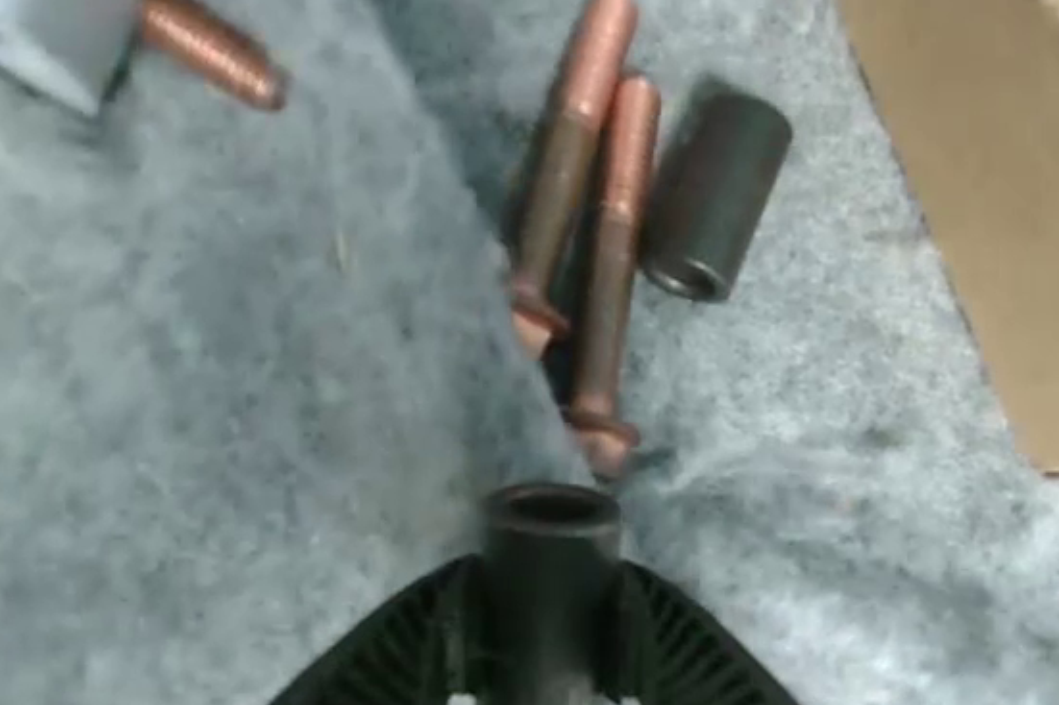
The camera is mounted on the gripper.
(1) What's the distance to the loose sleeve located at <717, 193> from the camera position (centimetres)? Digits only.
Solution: 15.6
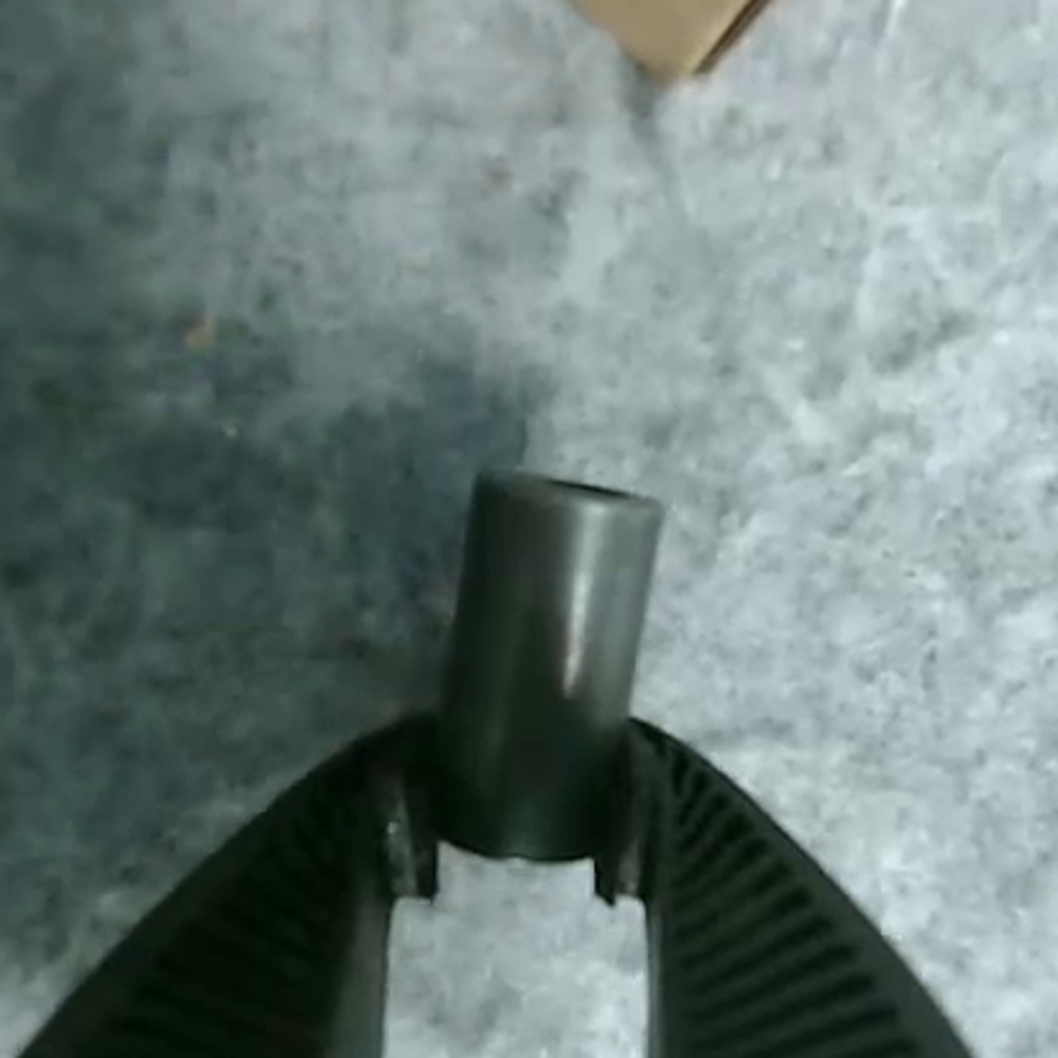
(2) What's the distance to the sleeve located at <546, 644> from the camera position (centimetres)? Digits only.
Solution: 11.1
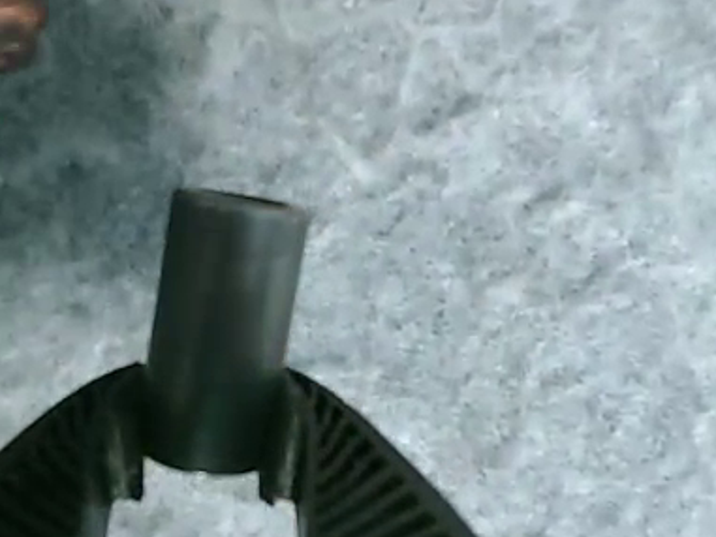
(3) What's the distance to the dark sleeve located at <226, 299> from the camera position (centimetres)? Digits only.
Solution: 11.2
